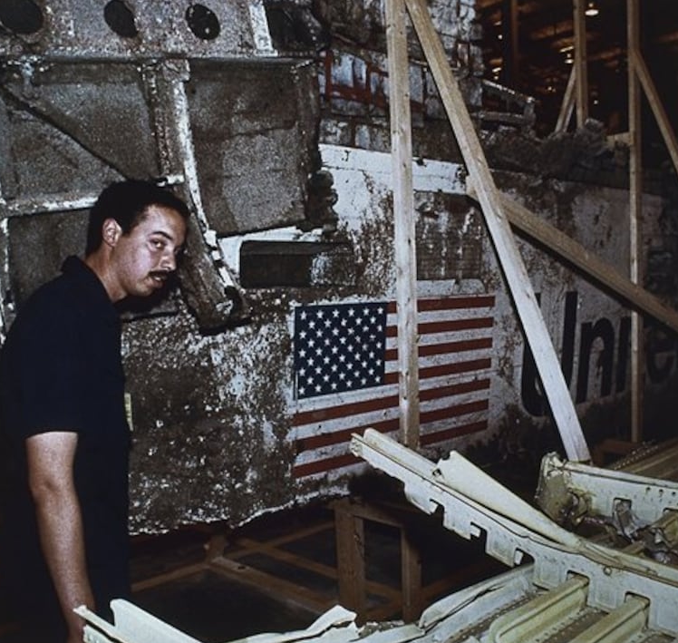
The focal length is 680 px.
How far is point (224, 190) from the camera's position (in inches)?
139

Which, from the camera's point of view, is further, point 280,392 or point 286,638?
point 280,392

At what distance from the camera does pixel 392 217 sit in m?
4.37

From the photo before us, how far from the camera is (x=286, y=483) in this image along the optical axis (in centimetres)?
386

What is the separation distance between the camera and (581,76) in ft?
19.0

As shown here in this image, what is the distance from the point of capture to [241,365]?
363 centimetres

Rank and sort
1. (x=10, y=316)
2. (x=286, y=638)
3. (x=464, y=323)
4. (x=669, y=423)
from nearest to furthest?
1. (x=286, y=638)
2. (x=10, y=316)
3. (x=464, y=323)
4. (x=669, y=423)

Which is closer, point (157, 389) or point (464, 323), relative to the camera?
point (157, 389)

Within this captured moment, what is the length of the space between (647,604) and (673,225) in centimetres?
638

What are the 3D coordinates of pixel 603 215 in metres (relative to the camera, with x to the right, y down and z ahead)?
(2.47, -0.99, 6.34)

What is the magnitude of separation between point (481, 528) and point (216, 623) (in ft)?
9.46

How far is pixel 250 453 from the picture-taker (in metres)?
3.69

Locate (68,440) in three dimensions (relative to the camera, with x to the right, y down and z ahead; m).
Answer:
(-0.78, 0.34, 1.97)

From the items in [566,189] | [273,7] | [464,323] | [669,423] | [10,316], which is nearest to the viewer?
[10,316]

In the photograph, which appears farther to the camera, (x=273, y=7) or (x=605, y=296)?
(x=605, y=296)

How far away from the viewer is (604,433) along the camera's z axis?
670cm

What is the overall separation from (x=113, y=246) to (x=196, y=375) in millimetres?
1206

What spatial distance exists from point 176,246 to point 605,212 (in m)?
5.00

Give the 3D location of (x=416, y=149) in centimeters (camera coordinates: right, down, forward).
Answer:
(52, -115, 453)

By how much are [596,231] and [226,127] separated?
13.4ft

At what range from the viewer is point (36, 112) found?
2.95 meters

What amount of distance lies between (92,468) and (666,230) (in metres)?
6.92

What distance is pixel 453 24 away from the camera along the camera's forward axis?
470cm
